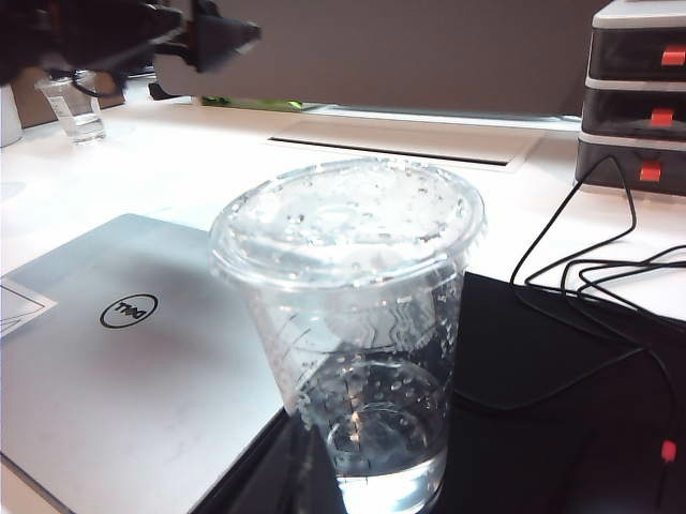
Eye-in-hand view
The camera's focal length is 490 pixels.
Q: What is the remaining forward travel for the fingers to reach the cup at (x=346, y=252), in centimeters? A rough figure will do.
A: The approach-axis offset between the TCP and the cup at (x=346, y=252) is 6 centimeters.
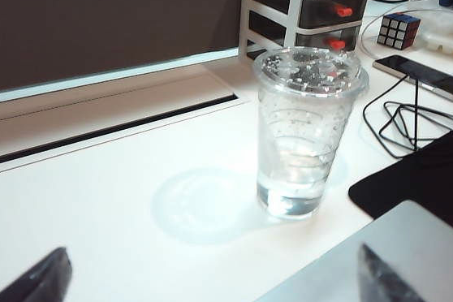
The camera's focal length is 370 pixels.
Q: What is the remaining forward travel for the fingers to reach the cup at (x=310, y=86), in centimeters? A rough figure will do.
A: The approach-axis offset between the TCP and the cup at (x=310, y=86) is 19 centimeters.
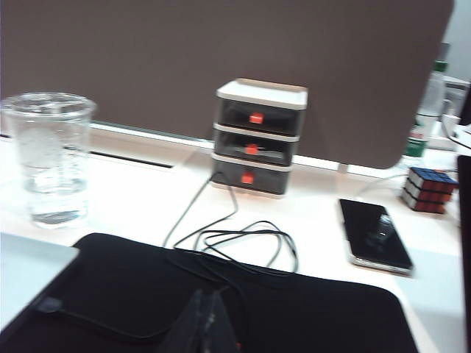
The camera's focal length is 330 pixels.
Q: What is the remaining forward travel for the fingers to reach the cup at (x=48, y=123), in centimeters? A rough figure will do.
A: The approach-axis offset between the TCP and the cup at (x=48, y=123) is 25 centimeters.
